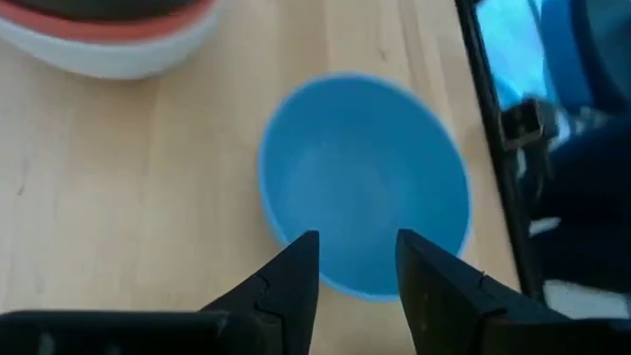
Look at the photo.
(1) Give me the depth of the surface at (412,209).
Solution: about 28.0cm
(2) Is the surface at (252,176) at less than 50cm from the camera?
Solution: yes
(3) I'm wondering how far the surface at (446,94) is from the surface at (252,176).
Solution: about 24.0cm
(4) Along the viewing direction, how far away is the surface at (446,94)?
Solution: about 37.4cm
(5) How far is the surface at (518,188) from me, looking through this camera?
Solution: about 35.7cm
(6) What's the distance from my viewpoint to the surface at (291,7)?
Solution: about 33.1cm
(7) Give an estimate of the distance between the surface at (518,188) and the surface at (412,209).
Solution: about 15.7cm
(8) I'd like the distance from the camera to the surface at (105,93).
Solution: about 24.4cm
